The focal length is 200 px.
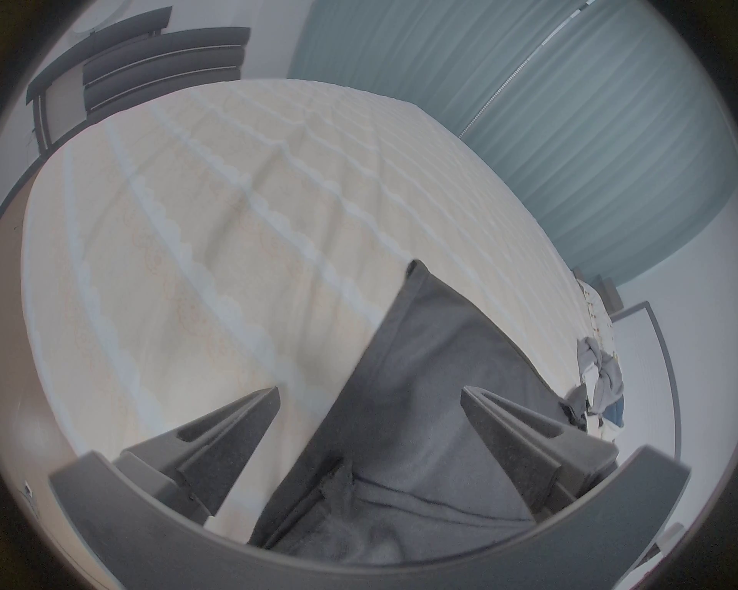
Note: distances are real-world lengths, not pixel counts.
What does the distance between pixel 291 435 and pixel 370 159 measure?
33.4cm

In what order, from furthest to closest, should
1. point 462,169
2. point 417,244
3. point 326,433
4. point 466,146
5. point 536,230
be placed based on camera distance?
point 466,146 → point 536,230 → point 462,169 → point 417,244 → point 326,433

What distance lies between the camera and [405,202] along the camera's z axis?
25.1 cm

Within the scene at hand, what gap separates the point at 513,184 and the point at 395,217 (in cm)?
144.2

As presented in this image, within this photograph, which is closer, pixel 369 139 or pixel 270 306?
pixel 270 306

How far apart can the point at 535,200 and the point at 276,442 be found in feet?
5.63

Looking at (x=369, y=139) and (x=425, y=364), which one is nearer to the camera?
(x=425, y=364)

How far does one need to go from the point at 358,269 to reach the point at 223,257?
106mm

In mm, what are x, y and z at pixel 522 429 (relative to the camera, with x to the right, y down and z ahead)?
(52, 46, 49)

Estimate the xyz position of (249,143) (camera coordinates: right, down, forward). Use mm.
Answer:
(-140, -178, 177)

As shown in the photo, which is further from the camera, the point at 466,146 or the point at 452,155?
the point at 466,146

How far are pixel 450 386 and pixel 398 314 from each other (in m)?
0.08

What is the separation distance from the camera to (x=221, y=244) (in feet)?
0.41

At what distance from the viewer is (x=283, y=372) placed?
0.369 feet

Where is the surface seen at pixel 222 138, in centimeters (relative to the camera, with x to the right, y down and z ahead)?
(-17.2, -18.4, 16.2)

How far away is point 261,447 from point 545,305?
0.55 m

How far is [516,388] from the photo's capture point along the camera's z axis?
0.646 ft

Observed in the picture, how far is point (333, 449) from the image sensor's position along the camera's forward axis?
3.86 inches

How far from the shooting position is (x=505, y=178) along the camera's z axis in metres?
1.07

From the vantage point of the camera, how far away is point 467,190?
41.4cm

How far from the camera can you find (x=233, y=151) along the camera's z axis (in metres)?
0.16

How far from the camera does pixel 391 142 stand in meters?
0.34

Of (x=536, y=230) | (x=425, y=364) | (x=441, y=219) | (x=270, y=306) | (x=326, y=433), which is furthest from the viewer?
(x=536, y=230)
